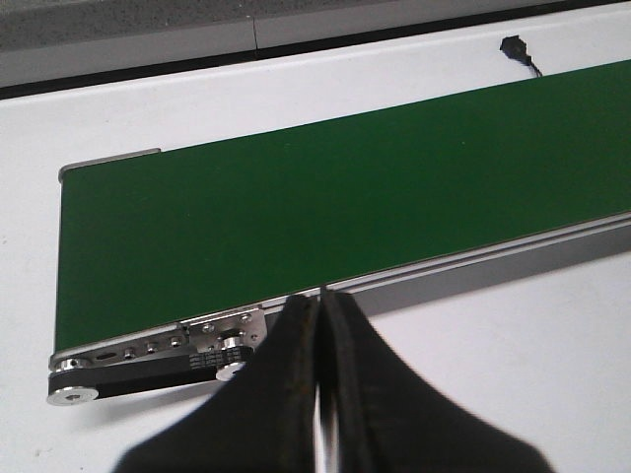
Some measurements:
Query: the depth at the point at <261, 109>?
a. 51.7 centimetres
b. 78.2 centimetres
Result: a
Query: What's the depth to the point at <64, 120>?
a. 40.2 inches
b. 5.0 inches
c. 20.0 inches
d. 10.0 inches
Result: c
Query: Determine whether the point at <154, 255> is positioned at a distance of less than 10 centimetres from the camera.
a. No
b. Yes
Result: a
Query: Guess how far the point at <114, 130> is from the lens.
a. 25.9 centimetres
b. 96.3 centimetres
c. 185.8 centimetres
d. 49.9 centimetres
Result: d
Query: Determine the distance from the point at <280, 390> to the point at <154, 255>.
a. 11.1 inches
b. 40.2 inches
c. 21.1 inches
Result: a
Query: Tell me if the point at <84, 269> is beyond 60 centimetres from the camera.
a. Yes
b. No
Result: b
